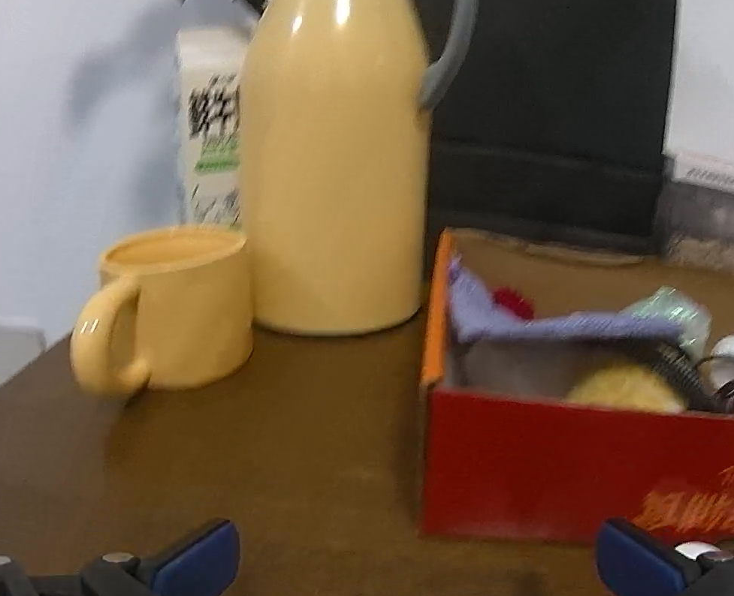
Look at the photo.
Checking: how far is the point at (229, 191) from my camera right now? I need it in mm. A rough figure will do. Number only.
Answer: 478
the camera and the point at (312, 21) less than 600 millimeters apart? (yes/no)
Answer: yes
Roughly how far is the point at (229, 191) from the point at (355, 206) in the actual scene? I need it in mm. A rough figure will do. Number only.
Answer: 164
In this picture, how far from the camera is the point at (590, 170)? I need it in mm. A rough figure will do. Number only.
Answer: 462
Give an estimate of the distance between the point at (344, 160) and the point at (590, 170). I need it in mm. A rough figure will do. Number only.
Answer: 239
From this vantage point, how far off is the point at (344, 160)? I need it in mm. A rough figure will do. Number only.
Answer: 352
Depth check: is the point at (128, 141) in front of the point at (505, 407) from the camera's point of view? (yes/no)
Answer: no
